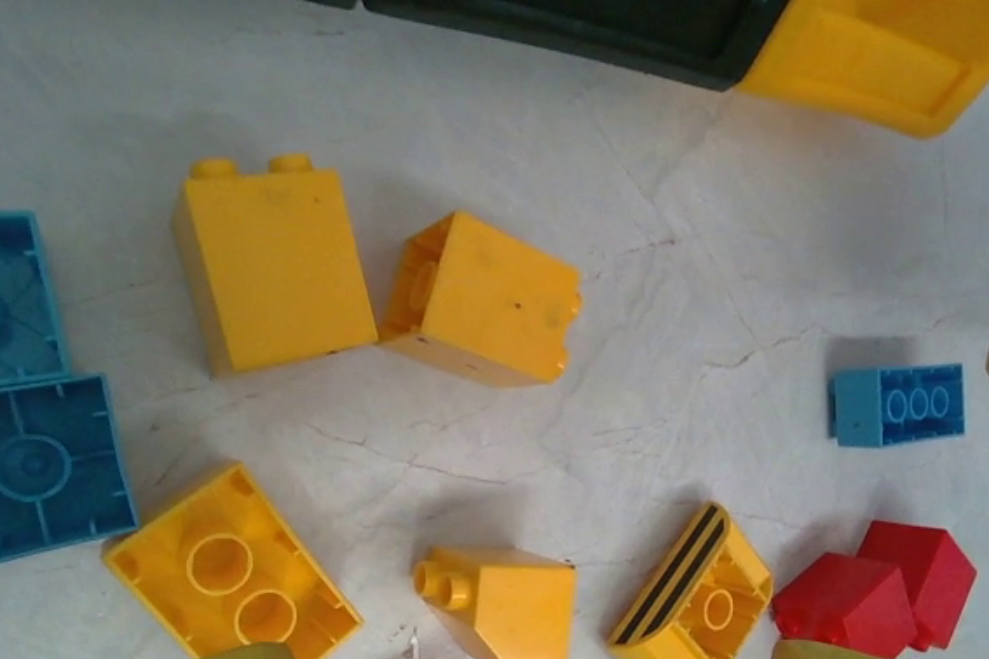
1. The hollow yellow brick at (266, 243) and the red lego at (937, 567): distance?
27.1 cm
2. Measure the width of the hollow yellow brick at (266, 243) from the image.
3.7 cm
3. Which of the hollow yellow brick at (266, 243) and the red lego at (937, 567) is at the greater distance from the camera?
The red lego
